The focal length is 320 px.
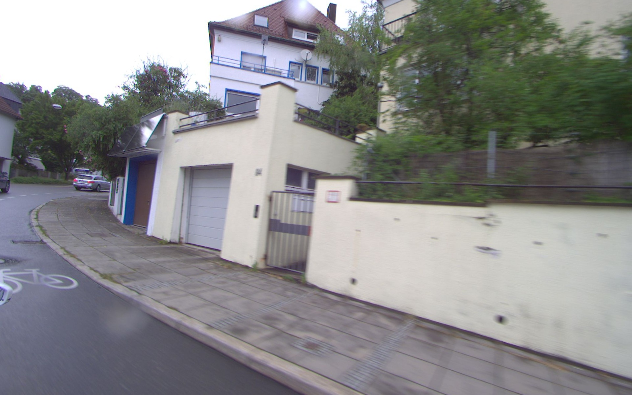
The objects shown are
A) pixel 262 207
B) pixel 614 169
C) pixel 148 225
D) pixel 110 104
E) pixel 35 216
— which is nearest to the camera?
pixel 614 169

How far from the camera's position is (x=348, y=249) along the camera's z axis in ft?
17.5

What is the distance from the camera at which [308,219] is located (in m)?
7.48

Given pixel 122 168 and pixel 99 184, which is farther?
pixel 99 184

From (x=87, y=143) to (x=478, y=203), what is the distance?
1294cm

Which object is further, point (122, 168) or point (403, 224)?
point (122, 168)

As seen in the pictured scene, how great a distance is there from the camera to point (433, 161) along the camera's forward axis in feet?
17.2

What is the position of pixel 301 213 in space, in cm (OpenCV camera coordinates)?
(-36, 15, 731)

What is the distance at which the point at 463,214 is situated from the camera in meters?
4.50

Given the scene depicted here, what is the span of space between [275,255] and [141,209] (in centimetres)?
709

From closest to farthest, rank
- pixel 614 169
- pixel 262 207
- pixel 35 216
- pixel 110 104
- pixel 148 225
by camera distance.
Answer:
pixel 614 169 → pixel 262 207 → pixel 148 225 → pixel 35 216 → pixel 110 104

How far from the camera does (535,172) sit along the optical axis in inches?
178

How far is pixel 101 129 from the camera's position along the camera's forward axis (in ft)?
39.4

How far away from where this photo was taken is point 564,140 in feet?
15.8

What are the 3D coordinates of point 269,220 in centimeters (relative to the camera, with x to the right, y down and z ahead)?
(-98, 27, 660)

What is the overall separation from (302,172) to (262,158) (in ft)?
3.65

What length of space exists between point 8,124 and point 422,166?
1890 inches

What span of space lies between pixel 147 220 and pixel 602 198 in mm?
11494

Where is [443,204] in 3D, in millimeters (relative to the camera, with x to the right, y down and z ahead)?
(1791, -21, 4600)

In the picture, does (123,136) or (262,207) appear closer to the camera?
(262,207)

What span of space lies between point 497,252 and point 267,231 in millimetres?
4113

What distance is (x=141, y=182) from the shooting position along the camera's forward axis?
11.4 m

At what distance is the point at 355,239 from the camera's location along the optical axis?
5269mm
